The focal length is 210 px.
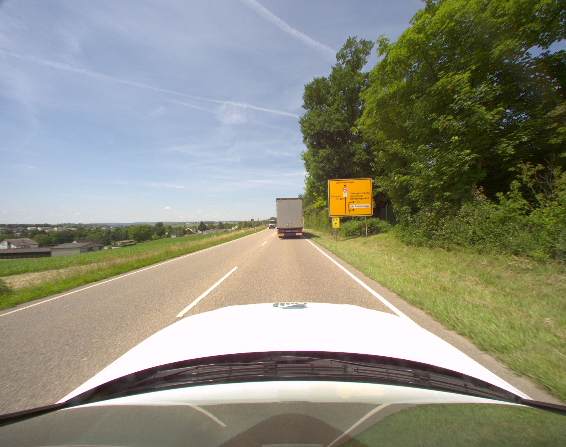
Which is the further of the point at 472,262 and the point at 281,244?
the point at 281,244

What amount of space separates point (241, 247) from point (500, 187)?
49.6 feet

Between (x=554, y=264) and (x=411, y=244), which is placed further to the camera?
(x=411, y=244)

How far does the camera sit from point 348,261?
8.05 metres

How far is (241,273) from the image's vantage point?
21.8 ft

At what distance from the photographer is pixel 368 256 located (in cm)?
901

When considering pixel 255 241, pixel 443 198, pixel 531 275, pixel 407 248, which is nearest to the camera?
pixel 531 275

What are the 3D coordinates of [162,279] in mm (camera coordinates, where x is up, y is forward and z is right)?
(-1696, 6301, -3715)

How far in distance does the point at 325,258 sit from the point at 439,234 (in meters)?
5.12

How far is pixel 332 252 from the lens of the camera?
10799 mm

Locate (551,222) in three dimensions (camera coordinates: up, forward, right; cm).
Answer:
(-2, 569, 711)

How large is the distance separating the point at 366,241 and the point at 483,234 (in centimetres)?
751

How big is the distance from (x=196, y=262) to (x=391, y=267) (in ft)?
25.2

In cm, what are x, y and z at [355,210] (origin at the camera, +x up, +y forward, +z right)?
(93, 1733, 559)

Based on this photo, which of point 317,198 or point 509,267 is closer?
point 509,267

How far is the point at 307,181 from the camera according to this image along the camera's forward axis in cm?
3805

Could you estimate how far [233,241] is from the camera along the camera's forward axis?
21153mm

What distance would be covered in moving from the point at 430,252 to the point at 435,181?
2939mm

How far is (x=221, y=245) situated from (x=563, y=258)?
56.4 ft

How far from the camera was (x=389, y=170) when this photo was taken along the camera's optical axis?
13723 mm

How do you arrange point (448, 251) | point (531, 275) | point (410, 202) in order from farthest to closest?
point (410, 202) → point (448, 251) → point (531, 275)

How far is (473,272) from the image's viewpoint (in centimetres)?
580

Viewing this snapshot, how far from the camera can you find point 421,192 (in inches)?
387
